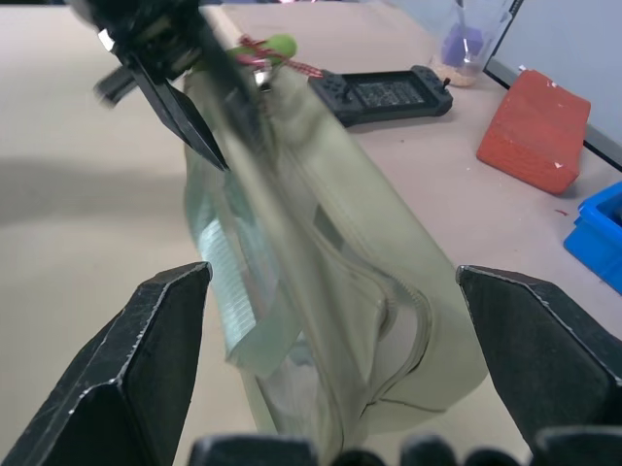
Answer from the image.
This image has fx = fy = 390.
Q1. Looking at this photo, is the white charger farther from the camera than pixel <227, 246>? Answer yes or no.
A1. There isn't a white charger in this view.

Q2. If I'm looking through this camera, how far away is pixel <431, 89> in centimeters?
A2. 54.6 cm

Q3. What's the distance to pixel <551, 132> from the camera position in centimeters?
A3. 51.4 cm

